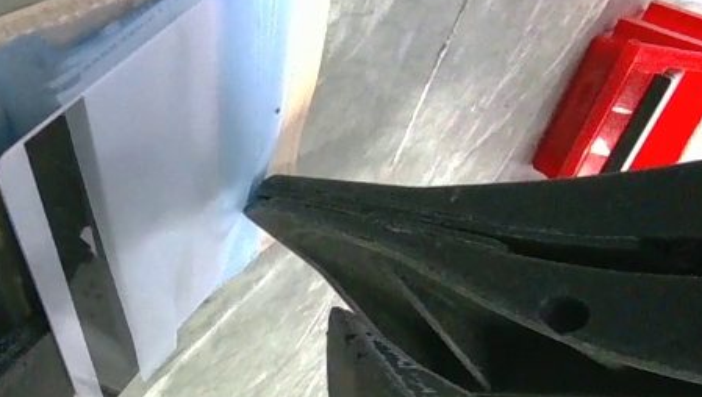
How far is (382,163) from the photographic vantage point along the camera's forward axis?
26.8 cm

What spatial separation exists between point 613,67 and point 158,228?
1.278 feet

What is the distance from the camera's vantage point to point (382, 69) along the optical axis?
0.228 m

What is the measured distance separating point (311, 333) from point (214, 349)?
0.082 m

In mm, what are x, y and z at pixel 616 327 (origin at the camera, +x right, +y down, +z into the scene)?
(53, 26, 146)

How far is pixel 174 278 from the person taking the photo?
16.0 cm

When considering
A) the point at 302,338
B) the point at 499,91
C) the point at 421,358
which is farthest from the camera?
the point at 499,91

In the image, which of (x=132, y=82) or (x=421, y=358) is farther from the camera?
(x=421, y=358)

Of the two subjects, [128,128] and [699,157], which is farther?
[699,157]

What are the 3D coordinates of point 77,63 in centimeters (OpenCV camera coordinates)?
(-4.5, -2.2, 10.7)

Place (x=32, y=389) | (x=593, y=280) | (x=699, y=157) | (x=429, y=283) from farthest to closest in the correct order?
(x=699, y=157), (x=429, y=283), (x=593, y=280), (x=32, y=389)

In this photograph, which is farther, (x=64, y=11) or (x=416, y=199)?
(x=416, y=199)

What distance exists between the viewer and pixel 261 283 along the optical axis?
0.230 m

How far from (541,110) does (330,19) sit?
1.011 ft

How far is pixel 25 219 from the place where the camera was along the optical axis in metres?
0.103

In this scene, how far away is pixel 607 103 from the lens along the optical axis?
1.531ft

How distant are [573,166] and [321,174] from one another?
1.003ft

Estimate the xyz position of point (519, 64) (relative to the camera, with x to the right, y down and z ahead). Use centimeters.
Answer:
(8.2, -6.6, 36.3)

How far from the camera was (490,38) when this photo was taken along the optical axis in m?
0.305

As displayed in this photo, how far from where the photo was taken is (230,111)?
0.150 meters

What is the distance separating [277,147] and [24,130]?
8.9 centimetres

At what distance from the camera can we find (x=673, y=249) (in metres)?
0.152

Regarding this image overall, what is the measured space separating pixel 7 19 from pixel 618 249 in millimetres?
129
